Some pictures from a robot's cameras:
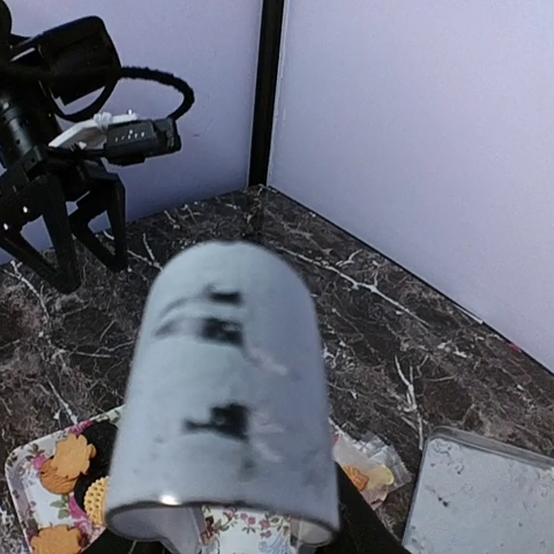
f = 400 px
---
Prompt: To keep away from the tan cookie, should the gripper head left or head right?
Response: Right

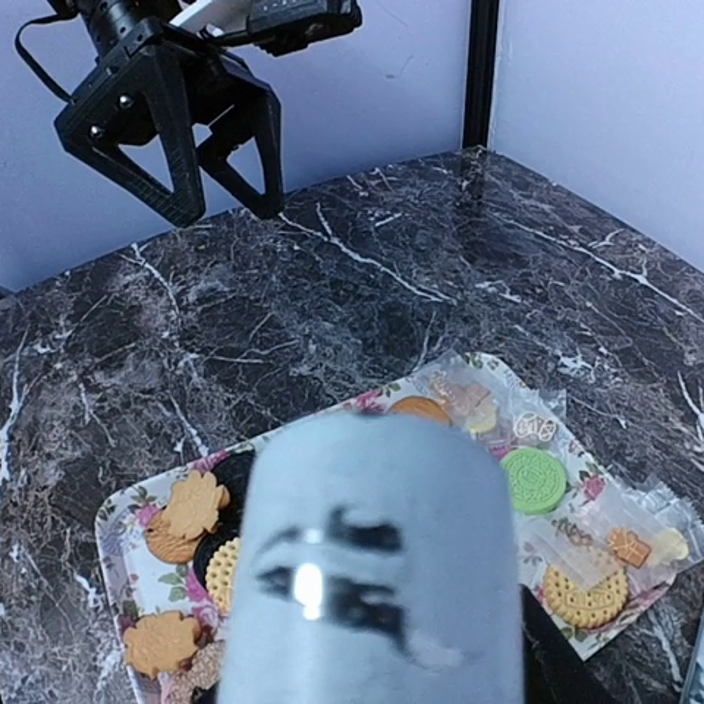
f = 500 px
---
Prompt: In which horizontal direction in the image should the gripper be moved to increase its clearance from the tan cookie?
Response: Right

